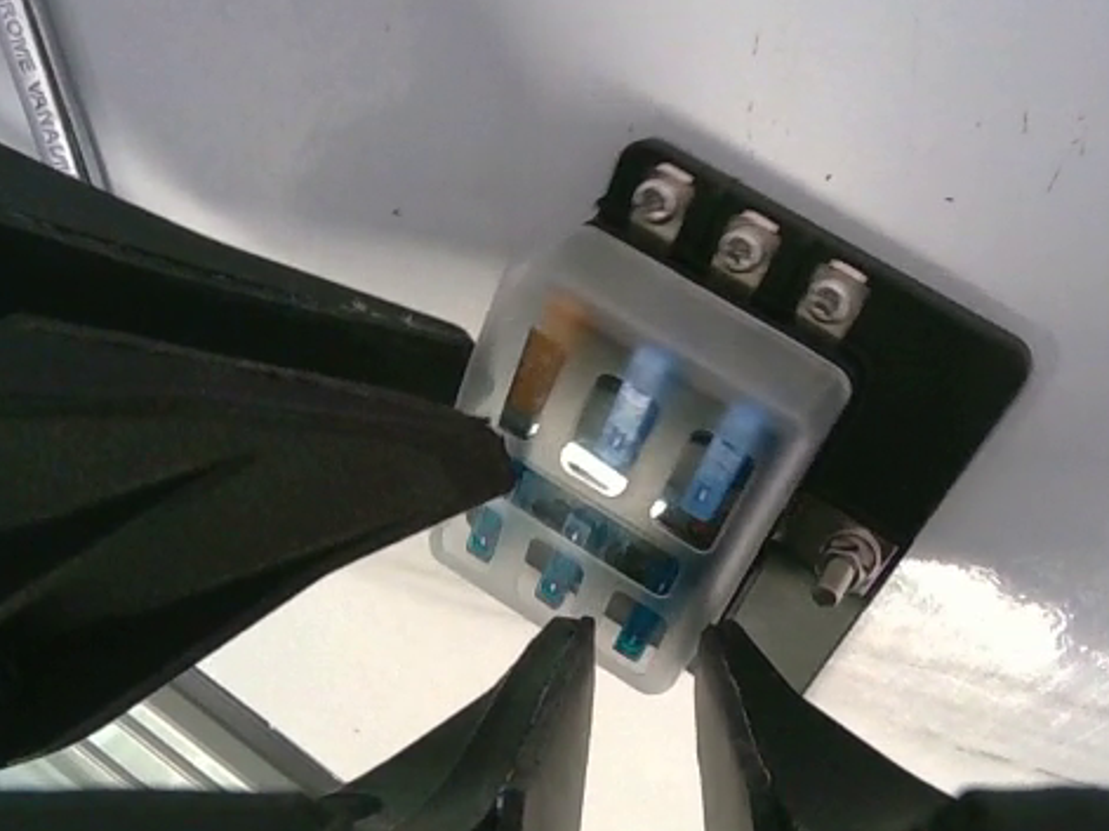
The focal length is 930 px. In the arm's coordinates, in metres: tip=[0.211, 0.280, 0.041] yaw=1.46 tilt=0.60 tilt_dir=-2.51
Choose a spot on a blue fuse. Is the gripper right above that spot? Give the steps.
Blue fuse: pixel (731, 453)
Where the gripper would land: (626, 636)
Gap right in the picture ≈ 0.016 m
Gap up in the picture ≈ 0.033 m
Picture right, in the arm's axes = (cos(yaw), sin(yaw)) = (cos(1.46), sin(1.46)) = (0.111, 0.994)
Picture up, in the arm's axes = (-sin(yaw), cos(yaw)) = (-0.994, 0.111)
Move = gap right · picture right + gap up · picture up = 0.016 · (0.111, 0.994) + 0.033 · (-0.994, 0.111) = (-0.031, 0.020) m
New position = tip + move = (0.211, 0.280) + (-0.031, 0.020) = (0.180, 0.300) m
Length of the move = √((-0.031)² + 0.020²) = 0.037 m
Lined up (within 0.02 m)? 0.037 ≥ 0.02, so no
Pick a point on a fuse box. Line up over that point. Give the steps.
Fuse box: pixel (662, 417)
Where the gripper would land: (626, 636)
Gap right in the picture ≈ 0.006 m
Gap up in the picture ≈ 0.037 m
Picture right, in the arm's axes = (cos(yaw), sin(yaw)) = (cos(1.46), sin(1.46)) = (0.111, 0.994)
Picture up, in the arm's axes = (-sin(yaw), cos(yaw)) = (-0.994, 0.111)
Move = gap right · picture right + gap up · picture up = 0.006 · (0.111, 0.994) + 0.037 · (-0.994, 0.111) = (-0.036, 0.010) m
New position = tip + move = (0.211, 0.280) + (-0.036, 0.010) = (0.175, 0.290) m
Length of the move = √((-0.036)² + 0.010²) = 0.037 m
Lined up to begin with (within 0.02 m)? 0.037 ≥ 0.02, so no
